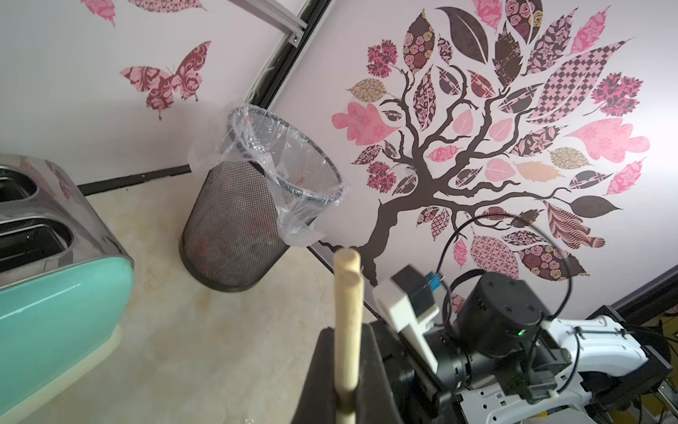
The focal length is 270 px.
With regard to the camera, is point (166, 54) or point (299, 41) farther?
point (299, 41)

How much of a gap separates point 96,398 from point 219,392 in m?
0.14

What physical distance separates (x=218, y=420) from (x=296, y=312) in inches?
9.37

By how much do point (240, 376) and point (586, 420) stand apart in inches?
32.92

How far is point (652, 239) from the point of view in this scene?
62.0cm

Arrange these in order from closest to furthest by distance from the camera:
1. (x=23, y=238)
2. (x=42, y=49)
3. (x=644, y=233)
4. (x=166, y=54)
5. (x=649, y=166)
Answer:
(x=23, y=238)
(x=42, y=49)
(x=166, y=54)
(x=649, y=166)
(x=644, y=233)

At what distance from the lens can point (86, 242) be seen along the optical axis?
25.2cm

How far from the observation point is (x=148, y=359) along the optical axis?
0.40 meters

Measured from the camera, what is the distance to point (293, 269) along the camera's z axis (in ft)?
2.32

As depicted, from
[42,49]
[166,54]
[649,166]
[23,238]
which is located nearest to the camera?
[23,238]

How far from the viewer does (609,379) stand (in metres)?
0.42

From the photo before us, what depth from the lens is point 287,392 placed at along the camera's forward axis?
491 millimetres

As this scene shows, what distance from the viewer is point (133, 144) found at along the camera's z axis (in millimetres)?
560

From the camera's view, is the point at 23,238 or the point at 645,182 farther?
the point at 645,182

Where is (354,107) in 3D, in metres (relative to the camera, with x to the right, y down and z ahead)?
(0.043, -0.274, 0.735)

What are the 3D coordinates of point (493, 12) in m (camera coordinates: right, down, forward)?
(0.353, -0.427, 0.588)

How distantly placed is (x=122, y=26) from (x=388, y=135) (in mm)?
575

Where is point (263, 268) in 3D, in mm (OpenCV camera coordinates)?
(-145, 99, 535)

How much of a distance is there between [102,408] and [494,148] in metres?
0.82

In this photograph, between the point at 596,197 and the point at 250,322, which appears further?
the point at 596,197

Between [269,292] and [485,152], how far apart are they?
60.2cm

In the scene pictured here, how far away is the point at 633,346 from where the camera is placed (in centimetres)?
38.6

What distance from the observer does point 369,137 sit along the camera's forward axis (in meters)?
0.74
